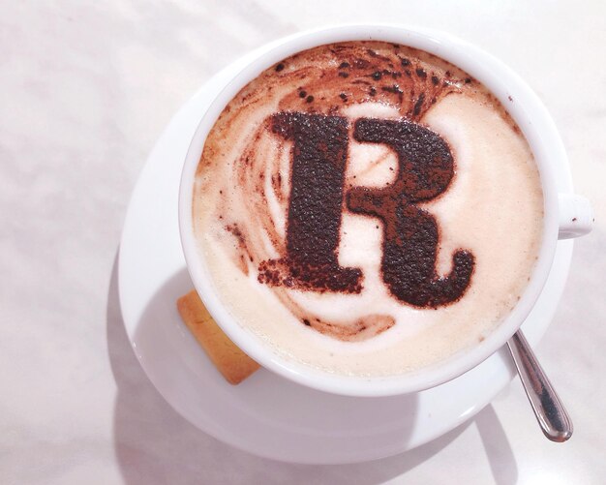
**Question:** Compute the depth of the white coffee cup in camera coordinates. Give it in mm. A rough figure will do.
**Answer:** It's roughly 276mm from the lens.

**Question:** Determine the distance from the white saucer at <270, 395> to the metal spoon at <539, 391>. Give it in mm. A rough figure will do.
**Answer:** About 87mm apart.

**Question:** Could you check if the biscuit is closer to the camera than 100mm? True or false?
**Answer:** false

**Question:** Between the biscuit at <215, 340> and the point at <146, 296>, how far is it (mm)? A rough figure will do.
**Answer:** Just about 27mm.

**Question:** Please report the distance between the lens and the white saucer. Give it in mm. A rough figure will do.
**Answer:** 316mm, roughly.

